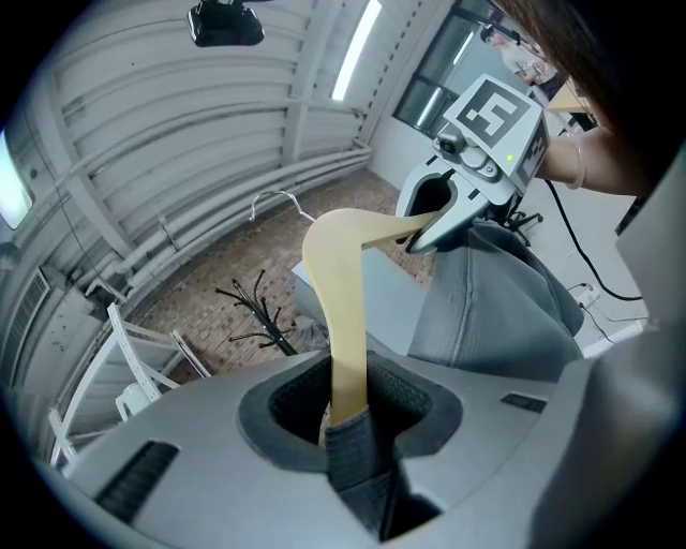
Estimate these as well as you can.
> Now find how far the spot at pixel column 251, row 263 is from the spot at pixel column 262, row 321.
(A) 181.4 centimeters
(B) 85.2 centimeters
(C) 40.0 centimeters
(B) 85.2 centimeters
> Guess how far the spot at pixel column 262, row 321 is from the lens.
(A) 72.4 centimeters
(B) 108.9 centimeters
(A) 72.4 centimeters
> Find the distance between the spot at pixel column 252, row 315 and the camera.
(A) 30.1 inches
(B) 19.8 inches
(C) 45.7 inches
(C) 45.7 inches
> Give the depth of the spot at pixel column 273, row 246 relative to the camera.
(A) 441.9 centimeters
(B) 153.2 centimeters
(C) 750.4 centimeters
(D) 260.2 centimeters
(B) 153.2 centimeters
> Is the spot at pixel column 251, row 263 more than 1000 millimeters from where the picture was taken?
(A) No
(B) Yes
(B) Yes
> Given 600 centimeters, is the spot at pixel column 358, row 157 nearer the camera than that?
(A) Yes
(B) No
(A) Yes
